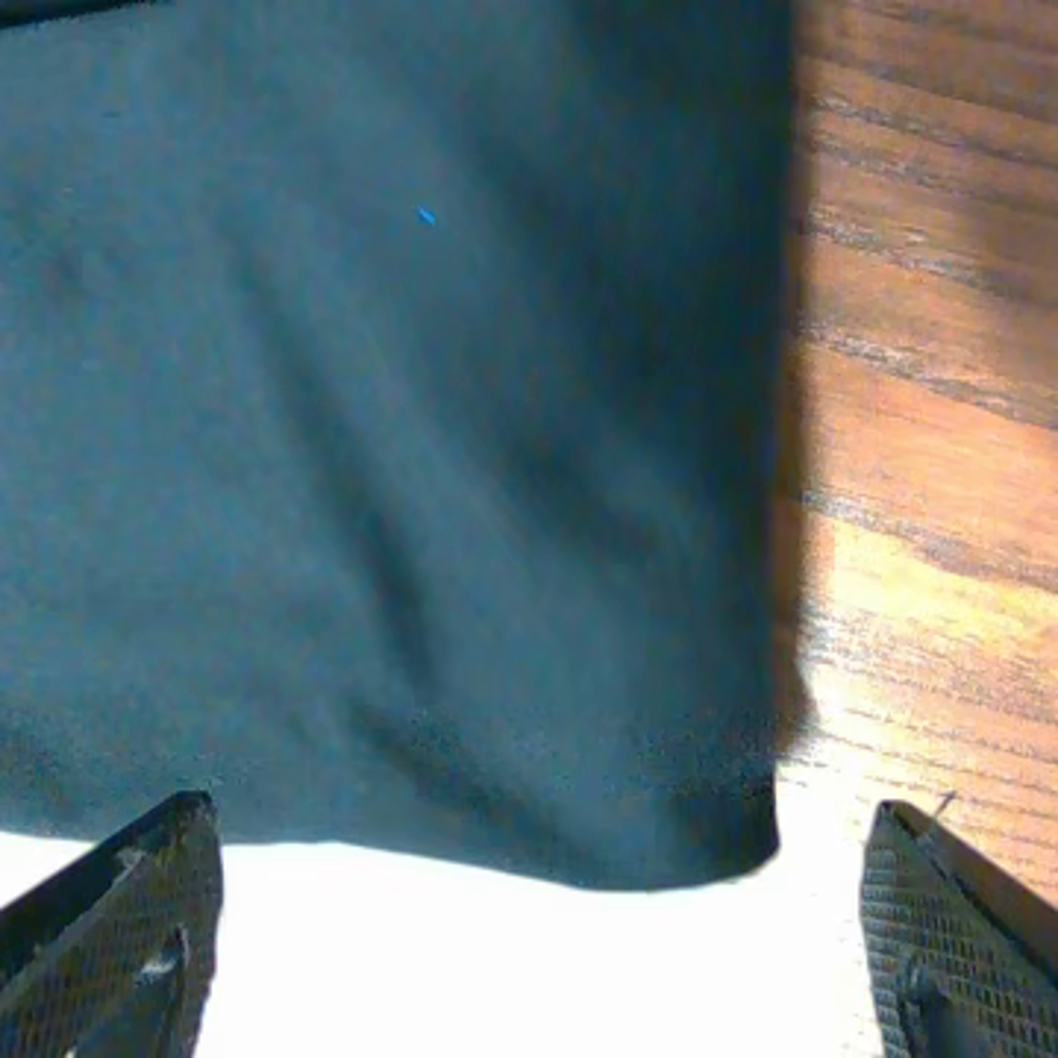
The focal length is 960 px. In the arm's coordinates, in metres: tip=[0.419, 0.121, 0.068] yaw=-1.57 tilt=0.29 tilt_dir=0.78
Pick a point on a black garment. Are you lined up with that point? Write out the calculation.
Black garment: pixel (195, 336)
Where the gripper would land: (627, 645)
Error right in the picture ≈ -0.079 m
Error up in the picture ≈ 0.050 m
Picture right, in the arm's axes = (cos(yaw), sin(yaw)) = (cos(-1.57), sin(-1.57)) = (0.001, -1.000)
Picture up, in the arm's axes = (-sin(yaw), cos(yaw)) = (1.000, 0.001)
Move = error right · picture right + error up · picture up = -0.079 · (0.001, -1.000) + 0.050 · (1.000, 0.001) = (0.050, 0.079) m
New position = tip + move = (0.419, 0.121) + (0.050, 0.079) = (0.469, 0.200) m
Length of the move = √(0.050² + 0.079²) = 0.093 m
Lined up (within 0.02 m)? 0.093 ≥ 0.02, so no
